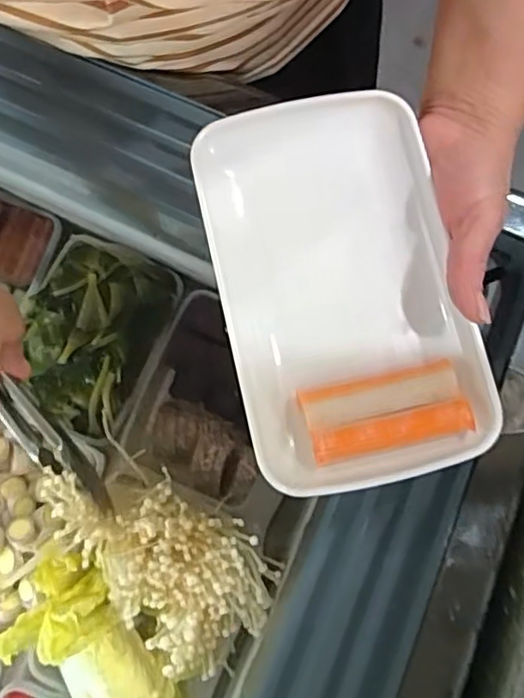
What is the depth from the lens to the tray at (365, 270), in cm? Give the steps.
Edges: (308, 99), (395, 483)
True size across the line of sight ≈ 21.9 cm
Apparent size = √((395 − 308)² + (483 − 99)²) = 394 px
Focal length ≈ 640 px
Depth = focal length × true size ÷ apparent size = 640 × 21.9 ÷ 394 = 35.6 cm
